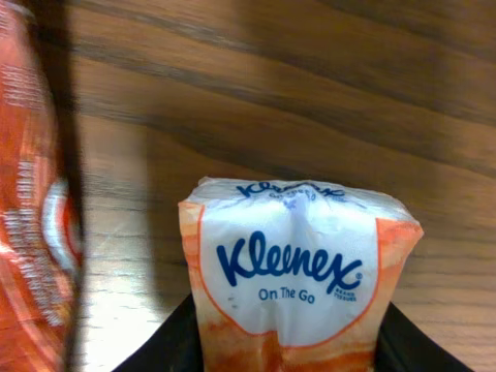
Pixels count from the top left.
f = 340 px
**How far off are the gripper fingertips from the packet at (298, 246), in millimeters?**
38

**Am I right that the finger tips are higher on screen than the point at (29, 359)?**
yes

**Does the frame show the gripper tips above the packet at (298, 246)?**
no

